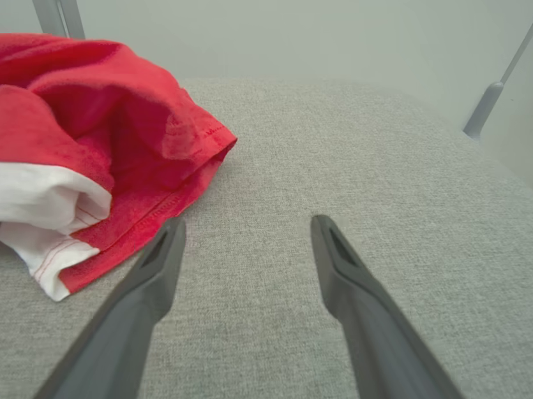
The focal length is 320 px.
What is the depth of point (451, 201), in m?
0.223
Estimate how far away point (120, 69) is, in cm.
14.9
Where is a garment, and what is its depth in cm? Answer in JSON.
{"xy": [30, 132], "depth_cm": 13.5}
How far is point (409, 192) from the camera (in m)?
0.227
